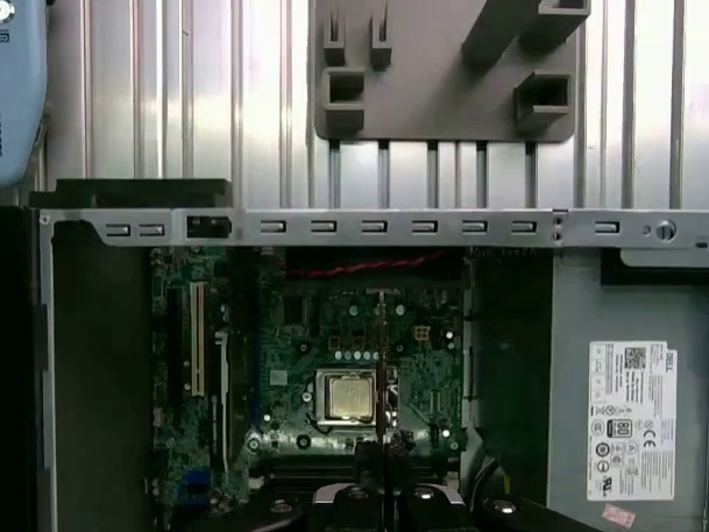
Input: Determine whether the silver socket at pixel (345, 398) is positioned at a distance of less than 80 centimetres from the camera.
[A] Yes
[B] No
Output: A
Input: Determine whether the point at (447, 158) is positioned at a distance of less than 90 centimetres from the camera.
[A] No
[B] Yes
Output: B
Input: Determine whether the point at (455, 323) is positioned at a distance of less than 60 centimetres from the camera.
[A] No
[B] Yes
Output: B
Input: Determine whether the point at (299, 489) is positioned at a distance of less than 30 centimetres from the camera.
[A] No
[B] Yes
Output: A
Input: Determine whether the point at (134, 179) is positioned at a distance of less than 14 centimetres from the camera.
[A] No
[B] Yes
Output: A
Input: Determine whether the point at (477, 373) is positioned at a distance of less than 20 centimetres from the camera.
[A] No
[B] Yes
Output: A
